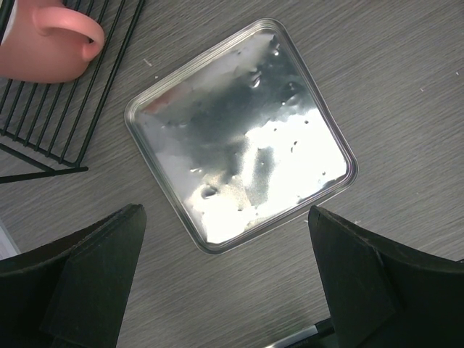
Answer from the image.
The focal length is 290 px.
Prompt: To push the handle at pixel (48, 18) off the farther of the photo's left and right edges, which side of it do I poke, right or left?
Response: left

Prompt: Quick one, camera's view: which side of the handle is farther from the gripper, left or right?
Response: left

